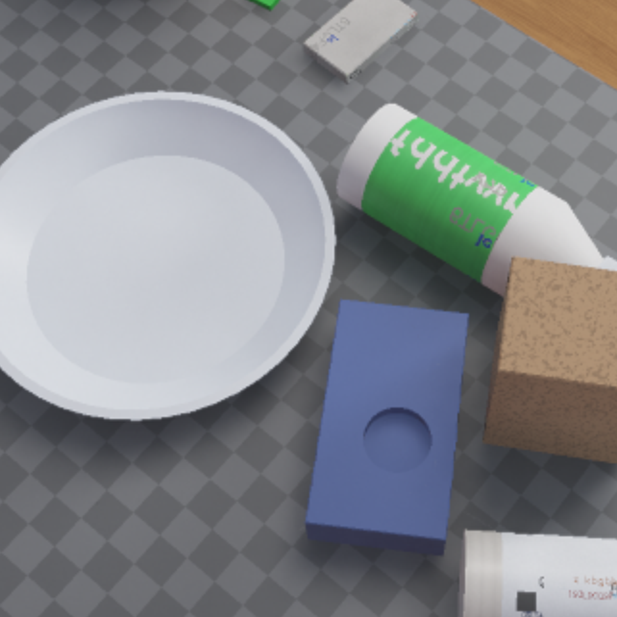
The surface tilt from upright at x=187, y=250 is 90 deg.
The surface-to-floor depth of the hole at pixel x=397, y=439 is 0.007 m.
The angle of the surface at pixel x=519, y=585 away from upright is 86 deg.
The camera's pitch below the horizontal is 64 deg.
